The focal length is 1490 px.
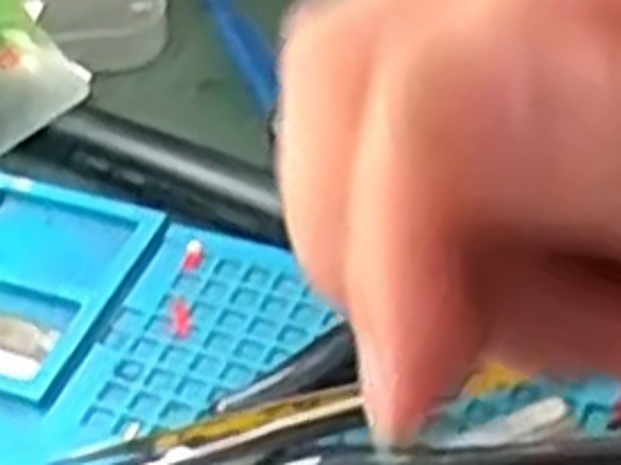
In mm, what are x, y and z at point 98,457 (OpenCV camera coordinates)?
(-46, 49, 321)

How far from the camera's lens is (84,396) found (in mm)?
345

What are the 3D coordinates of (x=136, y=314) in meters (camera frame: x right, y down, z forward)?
(-0.042, 0.020, 0.363)

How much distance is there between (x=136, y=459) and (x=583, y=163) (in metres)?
0.174

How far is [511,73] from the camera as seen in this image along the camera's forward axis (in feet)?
0.553

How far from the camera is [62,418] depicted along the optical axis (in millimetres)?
338

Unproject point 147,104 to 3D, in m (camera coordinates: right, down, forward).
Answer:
(-0.048, -0.038, 0.439)

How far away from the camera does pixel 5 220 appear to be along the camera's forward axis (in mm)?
389

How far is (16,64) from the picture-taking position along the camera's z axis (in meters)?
0.417

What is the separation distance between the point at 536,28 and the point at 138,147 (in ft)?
0.781

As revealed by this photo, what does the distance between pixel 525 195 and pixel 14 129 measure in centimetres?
25.9

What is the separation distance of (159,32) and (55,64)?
4.2 centimetres

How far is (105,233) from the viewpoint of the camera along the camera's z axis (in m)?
0.382

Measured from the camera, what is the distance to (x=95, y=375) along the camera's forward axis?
0.349 metres

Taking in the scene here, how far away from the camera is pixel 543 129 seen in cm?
16.9

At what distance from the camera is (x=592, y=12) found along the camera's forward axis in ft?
0.570
